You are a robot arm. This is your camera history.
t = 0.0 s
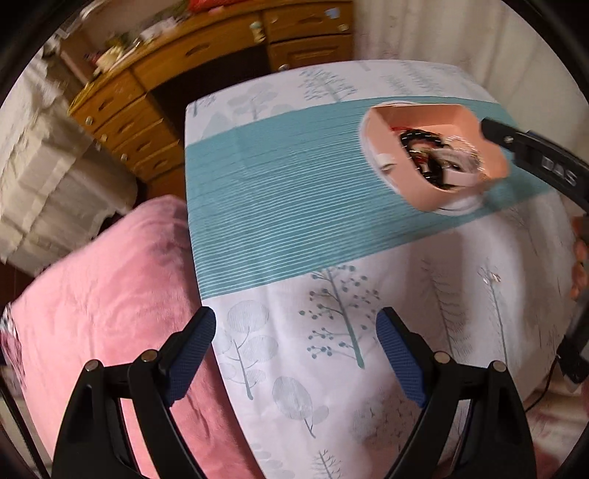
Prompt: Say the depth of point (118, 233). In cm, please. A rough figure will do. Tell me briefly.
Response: Looks like 42 cm.

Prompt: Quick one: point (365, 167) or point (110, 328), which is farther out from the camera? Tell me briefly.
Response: Probably point (110, 328).

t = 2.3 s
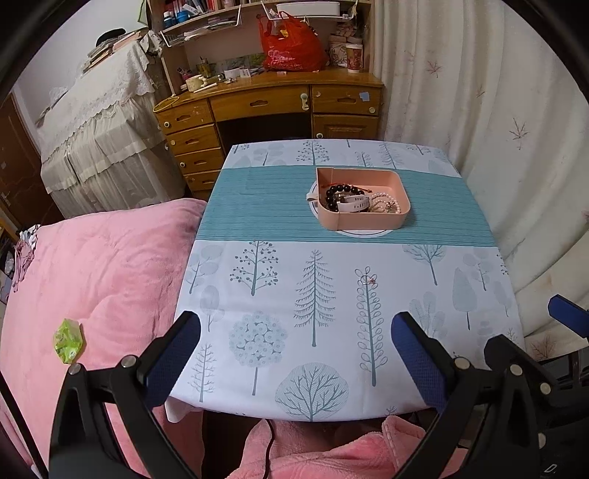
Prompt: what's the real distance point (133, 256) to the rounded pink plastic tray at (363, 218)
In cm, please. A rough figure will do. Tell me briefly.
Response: I'd say 67 cm.

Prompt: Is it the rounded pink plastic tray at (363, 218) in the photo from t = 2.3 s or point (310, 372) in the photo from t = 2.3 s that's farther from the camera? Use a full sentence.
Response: The rounded pink plastic tray at (363, 218) in the photo from t = 2.3 s is more distant.

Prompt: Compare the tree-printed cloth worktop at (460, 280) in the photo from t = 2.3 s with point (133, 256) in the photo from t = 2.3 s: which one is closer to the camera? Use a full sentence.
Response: The tree-printed cloth worktop at (460, 280) in the photo from t = 2.3 s is closer.

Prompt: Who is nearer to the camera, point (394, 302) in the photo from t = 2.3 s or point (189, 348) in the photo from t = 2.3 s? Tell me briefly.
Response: It's point (189, 348) in the photo from t = 2.3 s.

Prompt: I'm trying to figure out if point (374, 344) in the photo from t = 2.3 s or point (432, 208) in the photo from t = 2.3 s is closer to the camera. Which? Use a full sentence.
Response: Point (374, 344) in the photo from t = 2.3 s is nearer the lens.

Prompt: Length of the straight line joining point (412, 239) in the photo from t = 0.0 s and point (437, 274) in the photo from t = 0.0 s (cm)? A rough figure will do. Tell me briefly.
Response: roughly 5 cm

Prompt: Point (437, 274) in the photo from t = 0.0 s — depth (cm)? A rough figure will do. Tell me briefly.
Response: It's 21 cm away.

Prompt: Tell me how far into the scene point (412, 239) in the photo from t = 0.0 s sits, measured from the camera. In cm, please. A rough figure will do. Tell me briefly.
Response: Depth: 22 cm.

